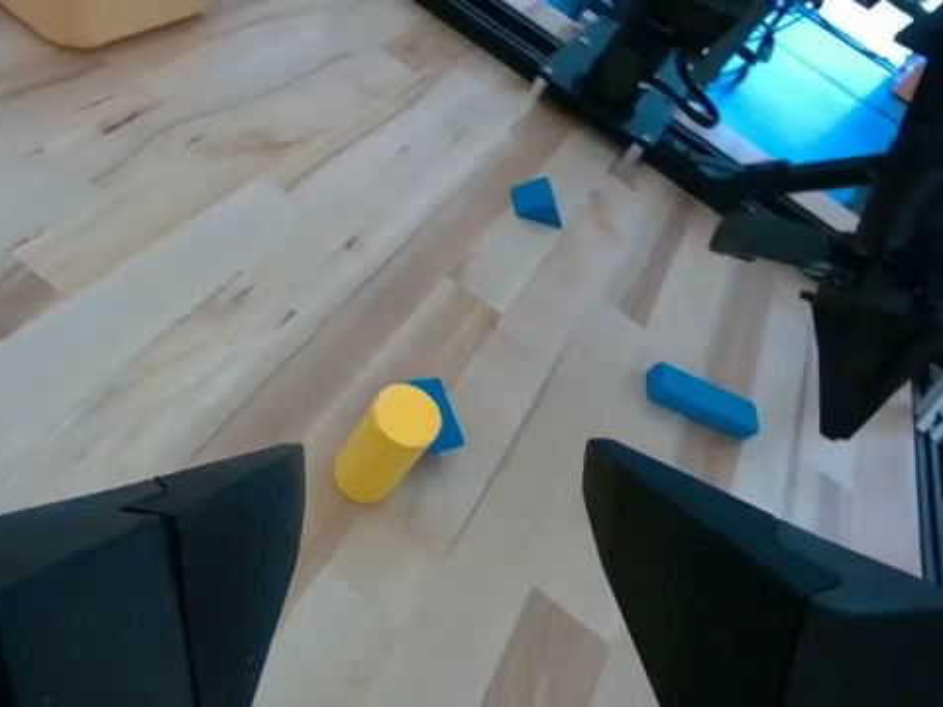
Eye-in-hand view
[INFO] lateral correction for the blue block near <690, 395>: Right
[INFO] the yellow cylinder near <399, 429> offset left or right of the fingertips: 5 millimetres left
[INFO] distance camera to the blue block near <690, 395>: 409 millimetres
[INFO] the yellow cylinder near <399, 429> offset from the fingertips along pointing direction: 138 millimetres
